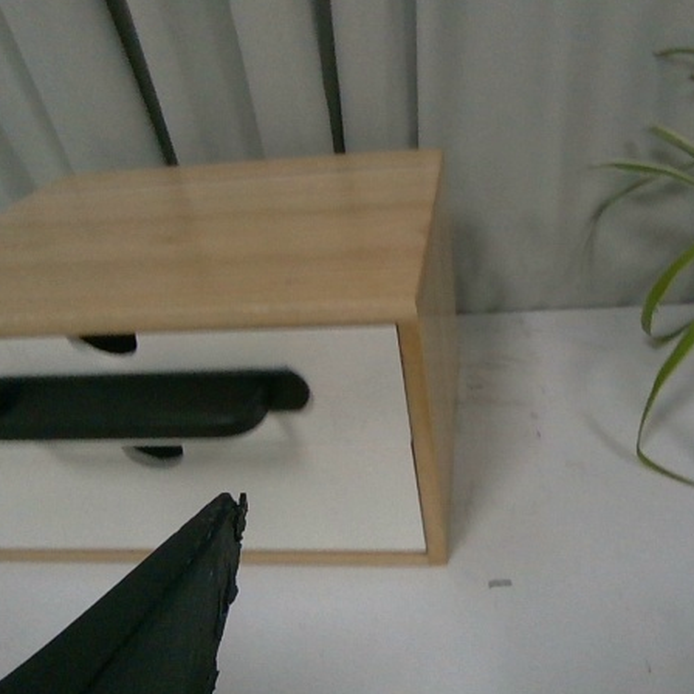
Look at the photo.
Q1. How far sideways, vertically and forward or back is the plain white drawer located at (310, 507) from the tool tip, in millimetres?
A1. The fingertips need to go 79 mm left, 218 mm down and 226 mm forward.

Q2. Does reaching the long black bar handle mean moving the hand left or right?
A2. I'd say left.

Q3. Estimate how far from the lens the semicircular notch is. Give it in millimetres.
A3. The camera is 340 mm from the semicircular notch.

Q4. Distance the end effector must still advance to draw even with the long black bar handle, in millimetres?
A4. Around 197 mm to go.

Q5. How far should you strafe to line up with the semicircular notch, in millimetres?
A5. Should be 180 mm left.

